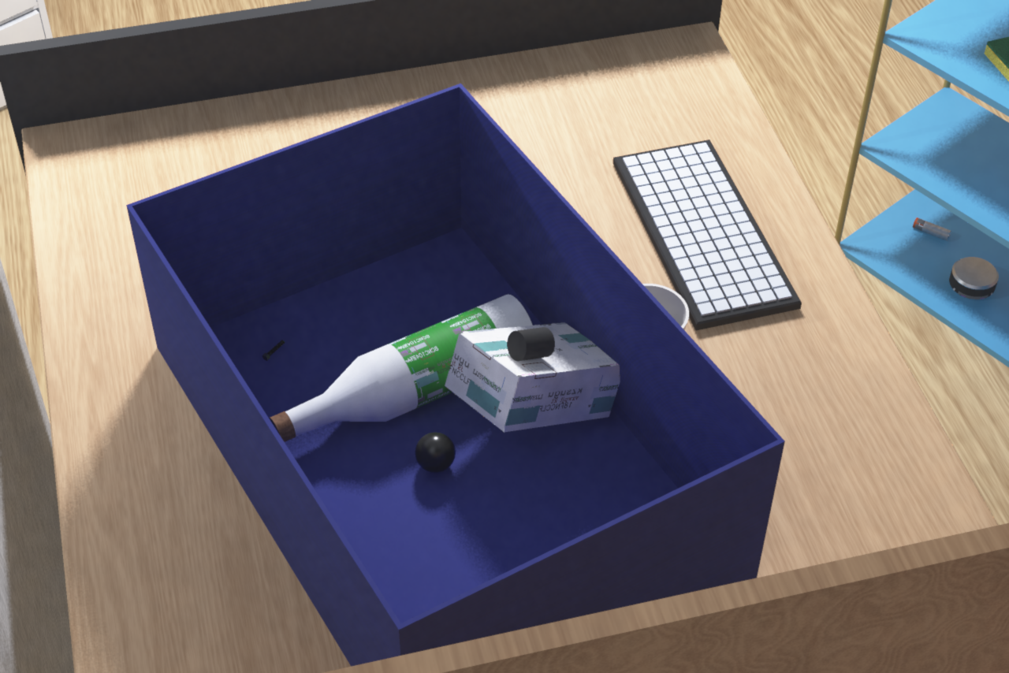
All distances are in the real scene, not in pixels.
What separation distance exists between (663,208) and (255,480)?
64.5cm

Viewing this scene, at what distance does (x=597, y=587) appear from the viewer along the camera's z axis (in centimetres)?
151.8

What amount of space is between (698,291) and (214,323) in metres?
0.560

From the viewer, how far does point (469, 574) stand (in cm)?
168.3

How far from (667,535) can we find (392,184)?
23.55 inches

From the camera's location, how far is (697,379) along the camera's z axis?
1.623 m

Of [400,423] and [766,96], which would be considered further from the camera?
[766,96]

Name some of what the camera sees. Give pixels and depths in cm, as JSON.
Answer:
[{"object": "bottle", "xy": [398, 373], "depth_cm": 177.3}, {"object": "cylinder", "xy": [530, 343], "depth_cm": 169.7}]

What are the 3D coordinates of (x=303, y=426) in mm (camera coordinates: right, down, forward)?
(-212, 95, 1758)

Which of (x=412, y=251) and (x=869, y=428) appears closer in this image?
(x=869, y=428)

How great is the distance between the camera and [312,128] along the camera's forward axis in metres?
2.157

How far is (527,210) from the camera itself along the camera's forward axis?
183.1 centimetres

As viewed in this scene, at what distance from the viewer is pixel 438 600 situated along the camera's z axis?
5.452 feet

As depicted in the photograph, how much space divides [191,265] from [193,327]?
7.27 inches

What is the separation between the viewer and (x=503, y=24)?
2.230 m

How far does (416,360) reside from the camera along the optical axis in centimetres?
178.2

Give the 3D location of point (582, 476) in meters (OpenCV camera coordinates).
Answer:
(0.083, 0.149, 1.769)
